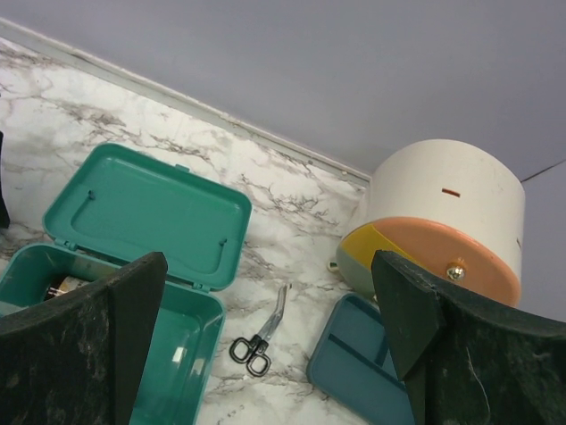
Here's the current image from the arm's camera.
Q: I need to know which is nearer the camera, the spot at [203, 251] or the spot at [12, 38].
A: The spot at [203, 251]
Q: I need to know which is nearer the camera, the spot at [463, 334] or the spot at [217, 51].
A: The spot at [463, 334]
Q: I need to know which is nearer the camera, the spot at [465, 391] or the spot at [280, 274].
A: The spot at [465, 391]
